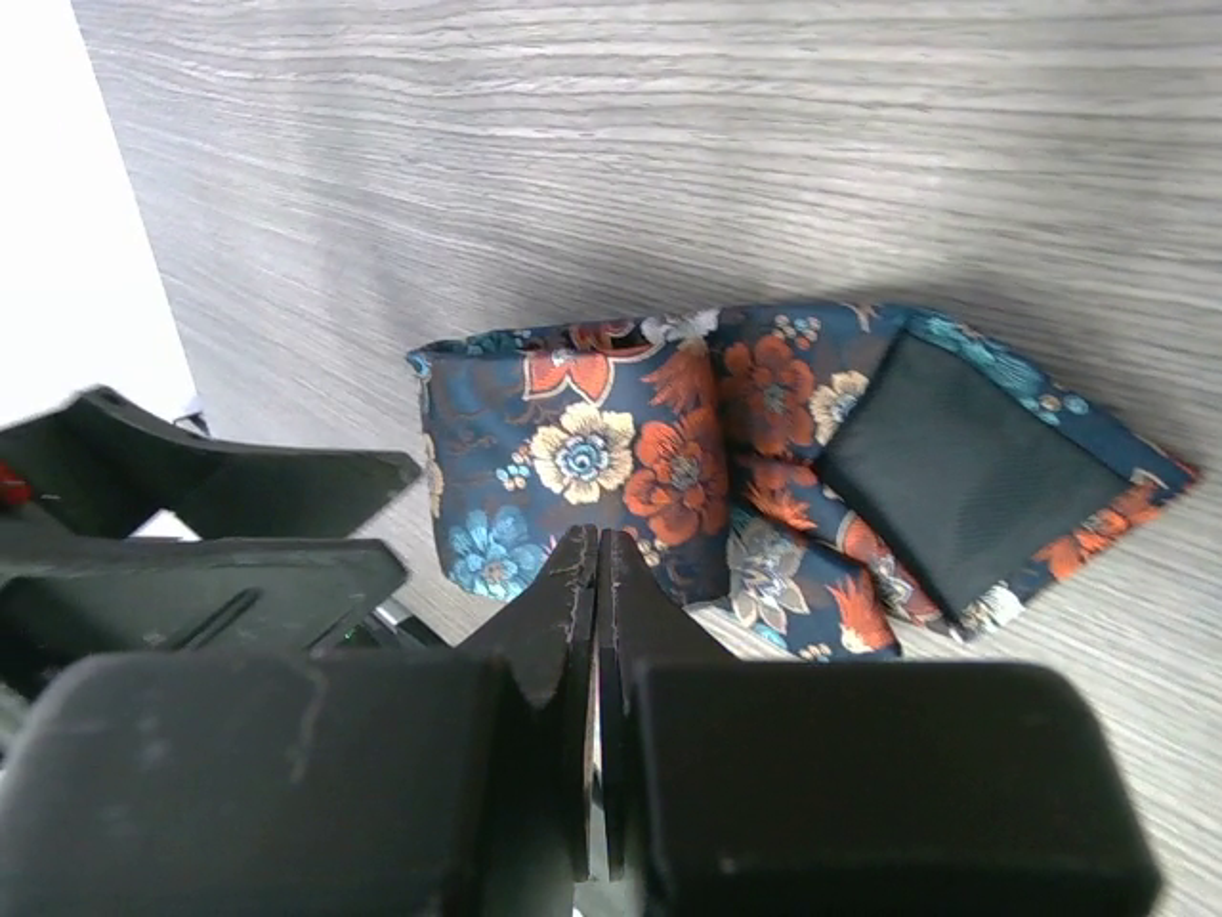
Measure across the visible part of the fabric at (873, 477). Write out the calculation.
Real size ≈ 15.8 cm
Opposite edges: (433, 514), (1166, 453)
Size in pixels = √((1166 − 433)² + (514 − 453)²) = 736 px
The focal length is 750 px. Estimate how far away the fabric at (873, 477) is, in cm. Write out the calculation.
Depth = focal length × real size ÷ size in pixels = 750 × 15.8 ÷ 736 = 16.1 cm
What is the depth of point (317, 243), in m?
0.33
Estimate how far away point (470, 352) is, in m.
0.20
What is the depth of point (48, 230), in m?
0.51
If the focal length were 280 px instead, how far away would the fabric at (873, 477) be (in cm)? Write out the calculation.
Depth = focal length × real size ÷ size in pixels = 280 × 15.8 ÷ 736 = 6.0 cm
